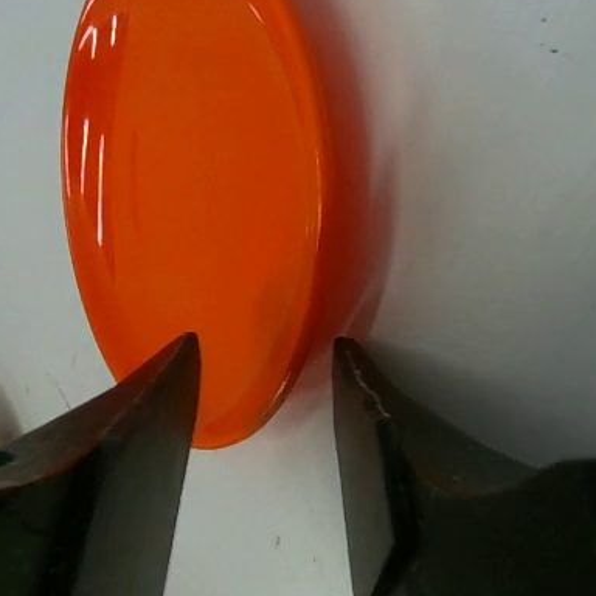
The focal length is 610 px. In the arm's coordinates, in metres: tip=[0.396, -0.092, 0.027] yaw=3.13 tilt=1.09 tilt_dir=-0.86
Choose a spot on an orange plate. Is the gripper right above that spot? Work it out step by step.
Orange plate: pixel (191, 168)
Where the gripper would land: (275, 351)
Error right in the image ≈ -0.050 m
Error up in the image ≈ 0.045 m
Image right, in the arm's axes = (cos(yaw), sin(yaw)) = (cos(3.13), sin(3.13)) = (-1.000, 0.012)
Image up, in the arm's axes = (-sin(yaw), cos(yaw)) = (-0.012, -1.000)
Move = error right * image right + error up * image up = -0.050 * (-1.000, 0.012) + 0.045 * (-0.012, -1.000) = (0.049, -0.046) m
Target = tip + move = (0.396, -0.092) + (0.049, -0.046) = (0.445, -0.138) m
Length of the move = sqrt(0.049^2 + (-0.046)^2) = 0.067 m
Lined up (within 0.02 m)? 0.067 >= 0.02, so no
